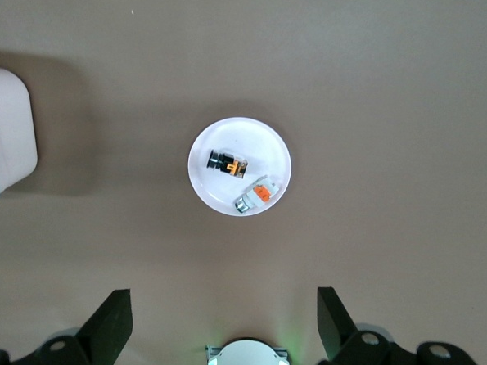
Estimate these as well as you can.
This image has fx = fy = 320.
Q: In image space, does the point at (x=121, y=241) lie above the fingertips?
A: yes
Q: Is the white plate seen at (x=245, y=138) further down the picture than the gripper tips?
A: no
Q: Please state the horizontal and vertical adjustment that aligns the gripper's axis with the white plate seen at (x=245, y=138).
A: 1.6 cm right / 8.4 cm up
